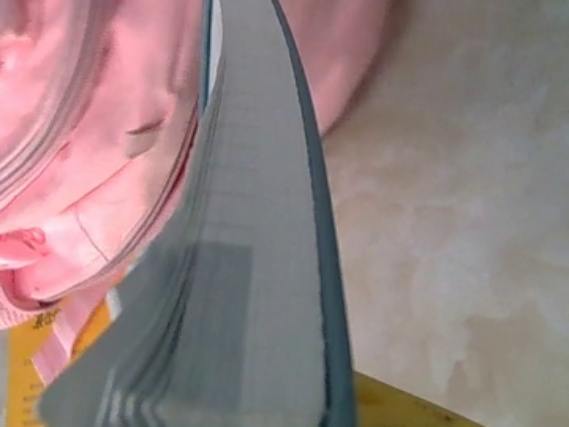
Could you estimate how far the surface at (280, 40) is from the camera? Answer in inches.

~3 inches

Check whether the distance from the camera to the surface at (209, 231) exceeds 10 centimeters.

no

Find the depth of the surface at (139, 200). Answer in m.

~0.26 meters

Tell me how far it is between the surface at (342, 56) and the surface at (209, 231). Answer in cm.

~21 centimeters

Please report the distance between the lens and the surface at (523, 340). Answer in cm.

~24 centimeters

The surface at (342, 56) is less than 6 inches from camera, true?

no

